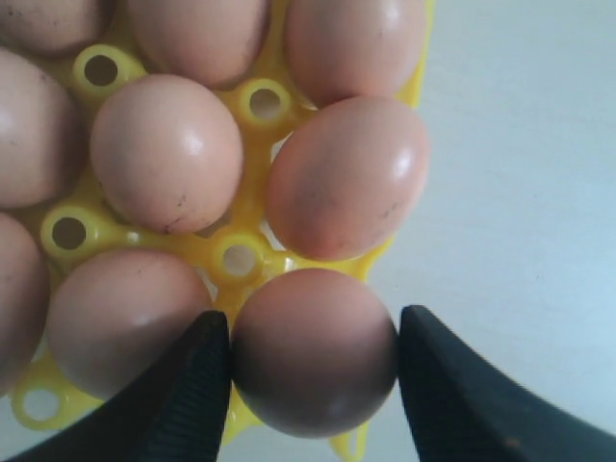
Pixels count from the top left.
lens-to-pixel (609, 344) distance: 0.201 meters
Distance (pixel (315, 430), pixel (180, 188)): 0.066 meters
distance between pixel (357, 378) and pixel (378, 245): 0.047 meters
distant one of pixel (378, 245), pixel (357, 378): pixel (378, 245)
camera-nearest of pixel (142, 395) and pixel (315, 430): pixel (142, 395)
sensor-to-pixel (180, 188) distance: 0.121 meters
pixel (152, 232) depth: 0.141 meters
